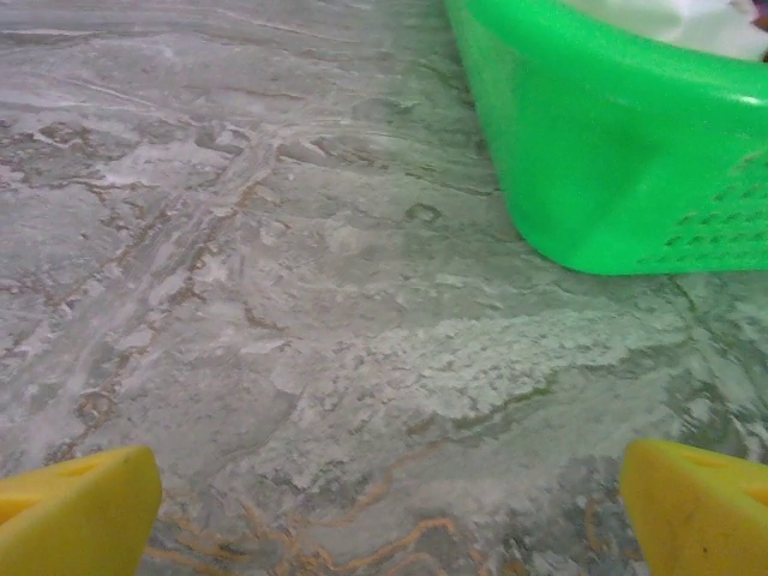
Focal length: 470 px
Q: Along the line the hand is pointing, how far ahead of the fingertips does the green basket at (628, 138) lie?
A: 0.043 meters
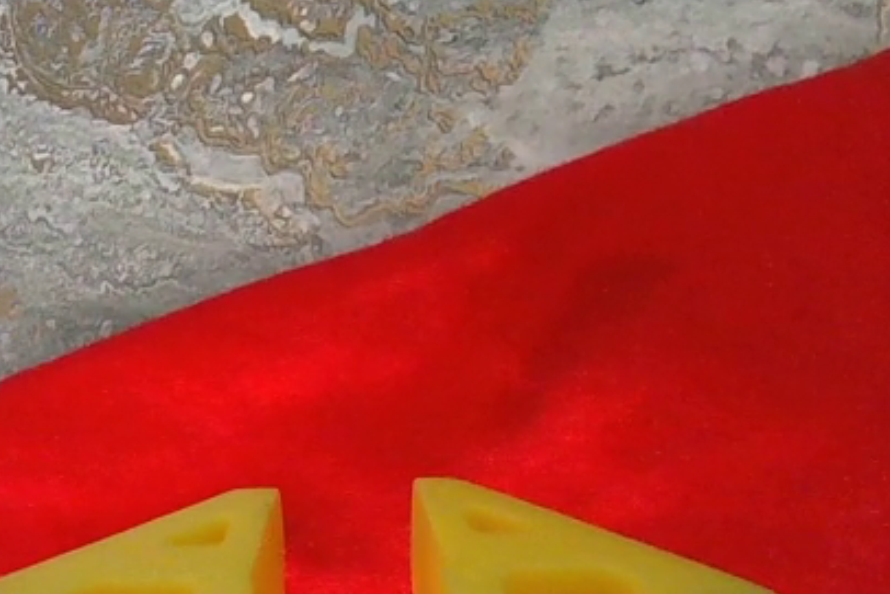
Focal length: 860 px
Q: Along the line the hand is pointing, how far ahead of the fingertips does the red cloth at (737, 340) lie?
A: 0.023 meters
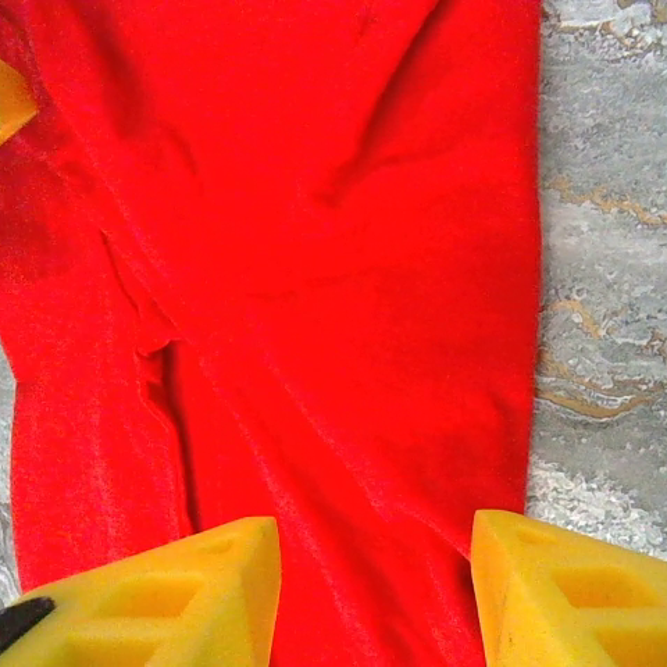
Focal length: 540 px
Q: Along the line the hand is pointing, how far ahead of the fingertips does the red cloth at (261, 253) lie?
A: 0.103 meters
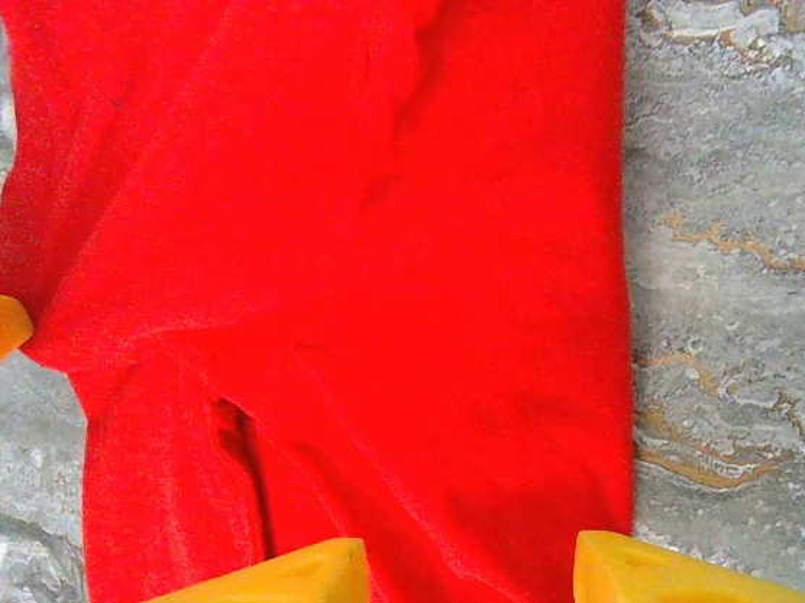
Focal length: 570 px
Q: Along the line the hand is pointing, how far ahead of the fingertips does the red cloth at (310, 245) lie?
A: 0.109 meters
